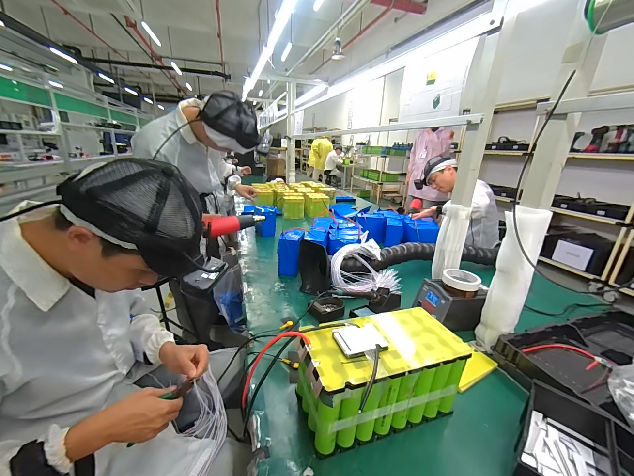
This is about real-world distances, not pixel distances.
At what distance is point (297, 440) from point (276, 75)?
248.8 cm

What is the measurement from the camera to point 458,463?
0.42 metres

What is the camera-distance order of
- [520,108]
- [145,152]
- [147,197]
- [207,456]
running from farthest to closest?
[145,152], [520,108], [207,456], [147,197]

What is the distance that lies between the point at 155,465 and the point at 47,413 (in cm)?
21.1

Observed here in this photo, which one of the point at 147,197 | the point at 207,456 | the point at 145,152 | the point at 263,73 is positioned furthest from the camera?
the point at 263,73

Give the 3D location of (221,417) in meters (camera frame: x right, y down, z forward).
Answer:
(-0.216, 0.404, 0.607)

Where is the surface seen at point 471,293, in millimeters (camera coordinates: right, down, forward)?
(411, 145, 712)

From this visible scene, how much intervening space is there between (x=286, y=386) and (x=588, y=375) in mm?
616

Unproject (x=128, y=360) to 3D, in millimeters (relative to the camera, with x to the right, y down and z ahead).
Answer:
(-430, 278, 613)

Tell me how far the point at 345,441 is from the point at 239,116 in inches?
37.95

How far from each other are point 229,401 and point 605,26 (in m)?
1.03

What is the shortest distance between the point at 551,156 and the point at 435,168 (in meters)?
1.18

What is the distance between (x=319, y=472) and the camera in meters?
0.40

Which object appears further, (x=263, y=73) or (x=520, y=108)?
(x=263, y=73)

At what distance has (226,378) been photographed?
0.70 meters

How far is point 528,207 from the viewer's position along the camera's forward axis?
568 millimetres

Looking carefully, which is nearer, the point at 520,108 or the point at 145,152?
the point at 520,108

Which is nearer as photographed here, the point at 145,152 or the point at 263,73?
the point at 145,152

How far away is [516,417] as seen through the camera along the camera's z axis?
1.639 feet

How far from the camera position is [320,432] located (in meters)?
0.41

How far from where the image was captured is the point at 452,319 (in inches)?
31.16

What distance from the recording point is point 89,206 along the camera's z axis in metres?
0.40

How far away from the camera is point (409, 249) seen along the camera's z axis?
105.1 cm
